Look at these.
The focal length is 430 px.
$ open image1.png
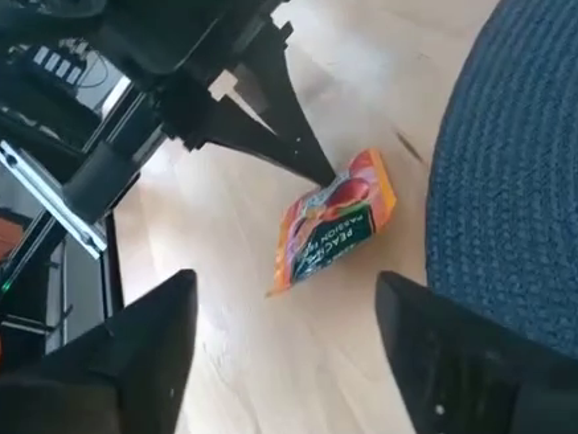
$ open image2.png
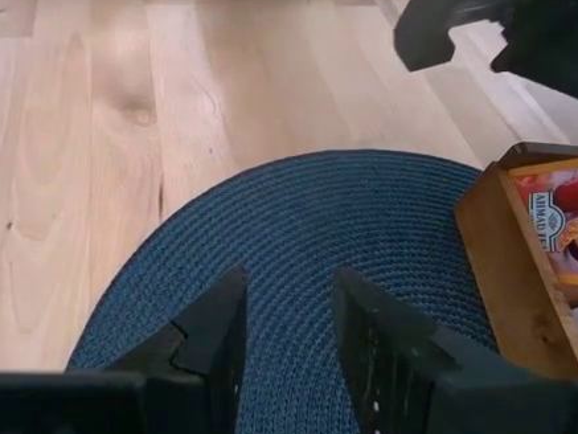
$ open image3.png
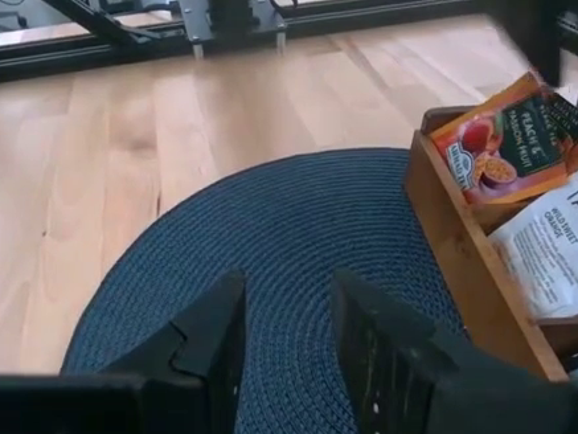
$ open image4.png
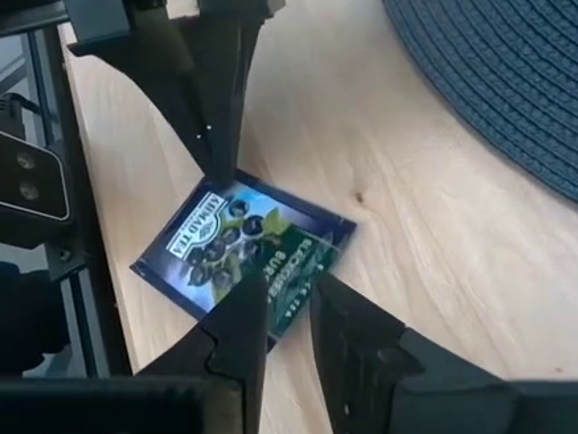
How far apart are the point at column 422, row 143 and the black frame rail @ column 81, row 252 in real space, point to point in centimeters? Approx. 16.4 cm
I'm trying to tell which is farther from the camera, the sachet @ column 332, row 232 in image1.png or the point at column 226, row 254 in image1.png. The point at column 226, row 254 in image1.png
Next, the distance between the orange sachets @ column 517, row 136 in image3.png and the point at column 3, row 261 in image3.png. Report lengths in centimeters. Approx. 34.6 cm
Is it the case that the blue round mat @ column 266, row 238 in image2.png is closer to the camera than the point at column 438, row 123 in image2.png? Yes
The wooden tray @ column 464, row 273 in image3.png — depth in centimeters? Approx. 24.4 cm
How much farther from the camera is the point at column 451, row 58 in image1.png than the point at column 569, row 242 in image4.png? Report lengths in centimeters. 6.5 cm
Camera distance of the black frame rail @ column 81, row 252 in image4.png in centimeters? Approx. 20.4 cm
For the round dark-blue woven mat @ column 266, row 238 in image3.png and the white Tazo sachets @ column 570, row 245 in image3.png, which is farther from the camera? The round dark-blue woven mat
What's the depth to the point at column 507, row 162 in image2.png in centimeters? Approx. 25.4 cm
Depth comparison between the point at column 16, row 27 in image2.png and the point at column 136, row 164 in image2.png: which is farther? The point at column 16, row 27 in image2.png
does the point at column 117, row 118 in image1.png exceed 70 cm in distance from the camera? No
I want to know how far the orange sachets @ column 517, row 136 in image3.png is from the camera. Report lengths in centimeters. Approx. 25.7 cm
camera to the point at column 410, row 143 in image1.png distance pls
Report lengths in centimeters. Approx. 20.5 cm
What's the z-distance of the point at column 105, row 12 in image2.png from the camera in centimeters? Approx. 37.1 cm
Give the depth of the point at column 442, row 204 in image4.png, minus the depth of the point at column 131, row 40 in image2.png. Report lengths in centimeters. -19.3 cm
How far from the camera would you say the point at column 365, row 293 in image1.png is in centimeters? Approx. 18.9 cm
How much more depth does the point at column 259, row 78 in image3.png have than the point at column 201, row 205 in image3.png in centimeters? Approx. 16.3 cm
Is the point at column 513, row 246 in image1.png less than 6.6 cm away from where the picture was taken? No
